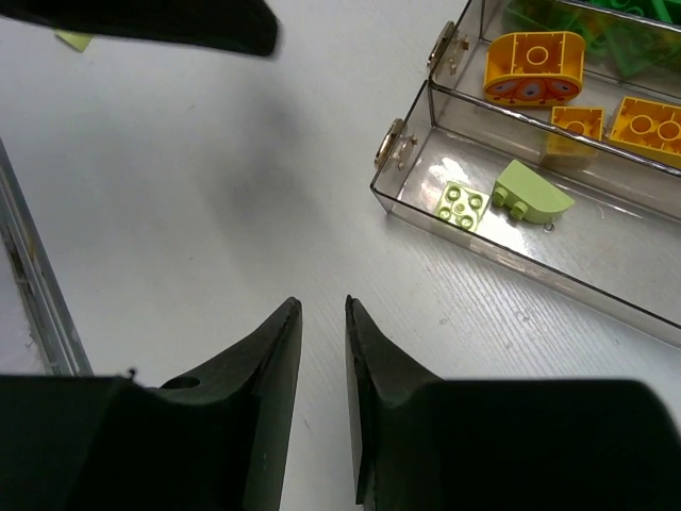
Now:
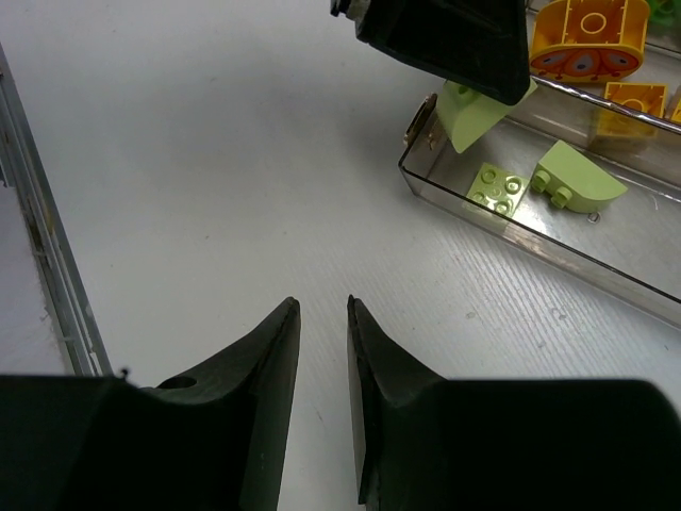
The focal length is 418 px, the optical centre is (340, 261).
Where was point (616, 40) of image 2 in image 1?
[557, 71]
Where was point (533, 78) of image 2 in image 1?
[487, 105]
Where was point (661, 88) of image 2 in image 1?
[599, 112]
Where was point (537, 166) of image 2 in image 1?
[496, 183]
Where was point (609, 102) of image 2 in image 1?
[553, 126]
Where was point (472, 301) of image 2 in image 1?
[444, 309]
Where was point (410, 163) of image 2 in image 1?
[381, 184]
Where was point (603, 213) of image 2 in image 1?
[557, 223]
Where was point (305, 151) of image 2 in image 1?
[283, 174]
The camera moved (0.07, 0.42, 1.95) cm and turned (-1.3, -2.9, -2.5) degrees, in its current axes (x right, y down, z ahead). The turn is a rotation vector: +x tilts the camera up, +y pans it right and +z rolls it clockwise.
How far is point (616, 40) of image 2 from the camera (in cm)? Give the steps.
Same point in image 1: (557, 71)
Lens distortion: small
With the camera's turn undone = (557, 71) rotated by (1.3, 2.9, 2.5) degrees = (596, 64)
Parallax in y = 64 − 40 = 24 px
Pixels from centre = 64 − 261 = -197 px
Depth = (focal length × move down − pixels from centre × move ahead) ÷ parallax = (418 × 0.42 − (-197) × 1.95) ÷ 24 = (175.56 − (-384.15)) ÷ 24 = 559.71 ÷ 24 = 23.3 cm
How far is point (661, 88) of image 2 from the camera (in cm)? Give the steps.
Same point in image 1: (599, 112)
Lens distortion: small
With the camera's turn undone = (599, 112) rotated by (1.3, 2.9, 2.5) degrees = (638, 108)
Parallax in x = 638 − 661 = -23 px
Pixels from centre = 638 − 340 = 298 px
Depth = (focal length × move right − pixels from centre × move ahead) ÷ parallax = (418 × 0.07 − 298 × 1.95) ÷ (-23) = (29.26 − 581.1) ÷ (-23) = -551.84 ÷ (-23) = 24.0 cm
